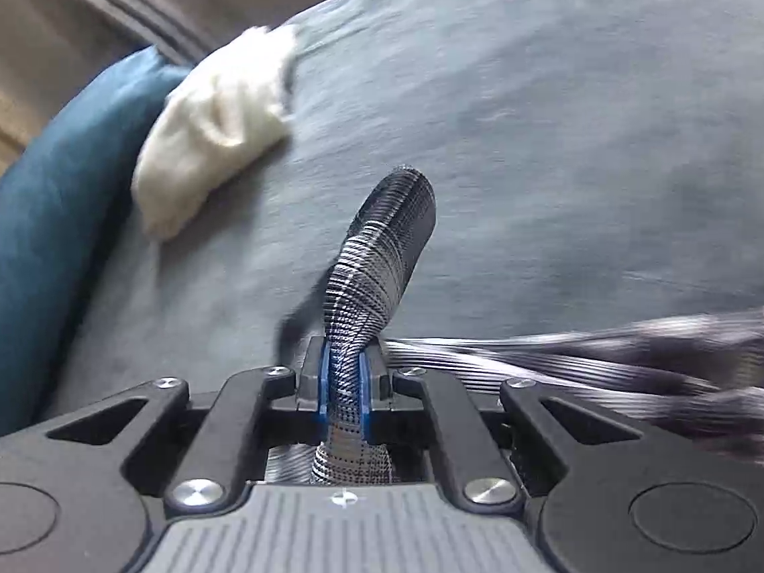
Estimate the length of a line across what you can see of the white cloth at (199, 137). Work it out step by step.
Actual span ≈ 25.8 cm
Edges: (133, 197), (294, 53)
Apparent span = sqrt((294 - 133)^2 + (197 - 53)^2) = 216 px
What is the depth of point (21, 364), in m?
0.57
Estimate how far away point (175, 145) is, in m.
0.52
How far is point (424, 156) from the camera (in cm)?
34.7
